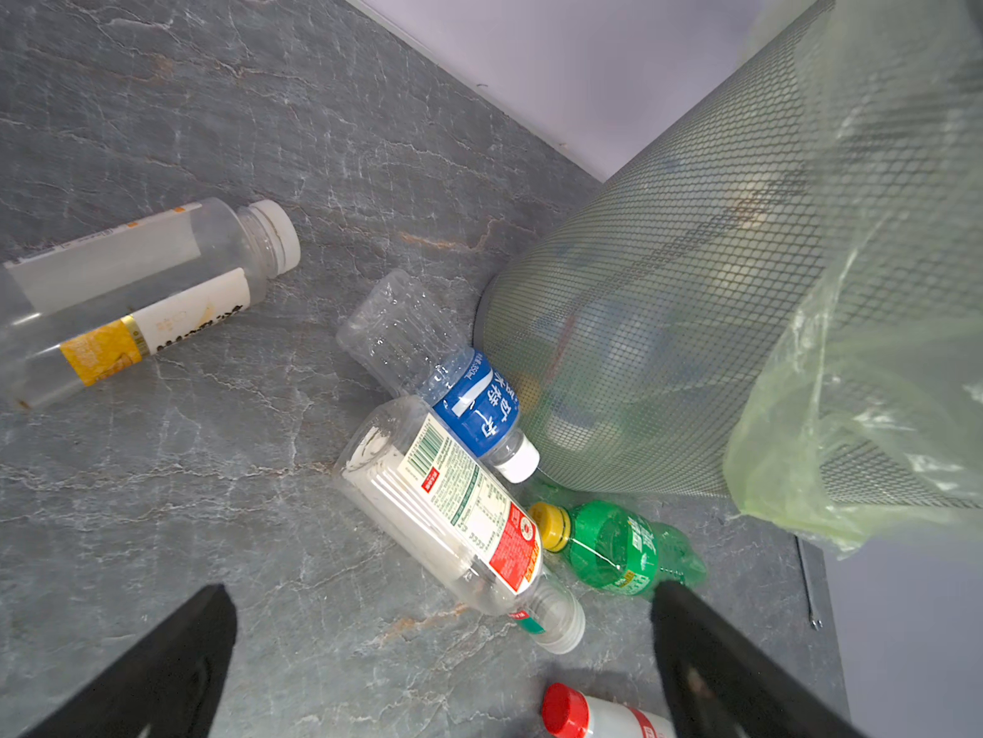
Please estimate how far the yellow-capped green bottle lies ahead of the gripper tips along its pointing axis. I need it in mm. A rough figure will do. 160
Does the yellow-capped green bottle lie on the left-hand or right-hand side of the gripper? right
